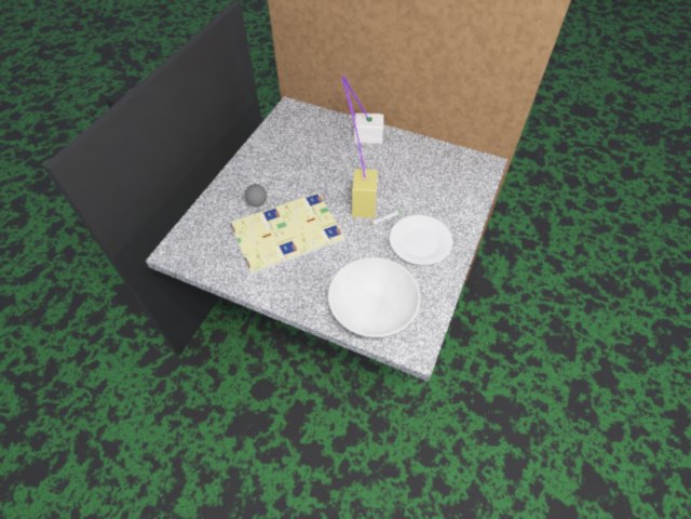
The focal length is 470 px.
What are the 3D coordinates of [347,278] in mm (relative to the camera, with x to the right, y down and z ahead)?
(4, 42, 1062)

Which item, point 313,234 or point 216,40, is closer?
point 313,234

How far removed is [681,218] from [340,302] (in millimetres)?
1779

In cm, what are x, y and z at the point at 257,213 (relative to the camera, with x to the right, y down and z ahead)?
(-22.5, -11.7, 121.2)

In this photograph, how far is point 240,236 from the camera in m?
1.17

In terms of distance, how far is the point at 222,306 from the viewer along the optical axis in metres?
1.80

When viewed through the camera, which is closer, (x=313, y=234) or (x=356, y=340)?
(x=356, y=340)

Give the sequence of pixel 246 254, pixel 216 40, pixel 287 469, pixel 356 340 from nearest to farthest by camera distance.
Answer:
pixel 356 340, pixel 246 254, pixel 216 40, pixel 287 469

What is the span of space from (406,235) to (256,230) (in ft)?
1.22

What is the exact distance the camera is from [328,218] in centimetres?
120.0

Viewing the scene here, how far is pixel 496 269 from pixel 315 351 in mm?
787

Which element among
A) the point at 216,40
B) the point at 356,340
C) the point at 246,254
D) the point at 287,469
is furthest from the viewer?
the point at 287,469

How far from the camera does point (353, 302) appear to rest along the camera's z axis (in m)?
1.06

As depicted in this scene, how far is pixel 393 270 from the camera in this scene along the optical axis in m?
1.06

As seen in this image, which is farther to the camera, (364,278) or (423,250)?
(423,250)

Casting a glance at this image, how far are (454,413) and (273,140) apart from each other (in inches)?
40.91

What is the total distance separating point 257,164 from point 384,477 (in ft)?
3.30

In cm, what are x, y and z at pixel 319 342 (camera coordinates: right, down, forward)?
(-9.5, 29.7, 170.9)

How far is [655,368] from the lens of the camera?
1645 millimetres

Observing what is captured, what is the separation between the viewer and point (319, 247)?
115.5 centimetres

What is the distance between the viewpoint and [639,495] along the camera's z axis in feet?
4.64

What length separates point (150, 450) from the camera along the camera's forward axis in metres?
1.50

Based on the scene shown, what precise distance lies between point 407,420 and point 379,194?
76.0 centimetres
